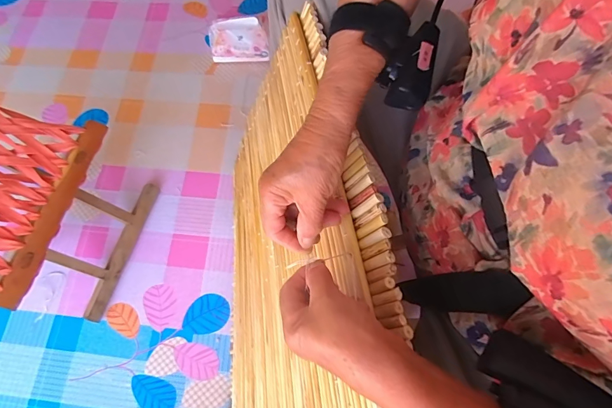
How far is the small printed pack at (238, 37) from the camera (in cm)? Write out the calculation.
Opposite edges: (208, 40), (268, 40)
Actual size ≈ 14.5 cm
Size in the image = 268 − 208 = 60 px
Focal length ≈ 360 px
Depth = focal length × actual size / size in the image = 360 × 14.5 / 60 = 87.0 cm
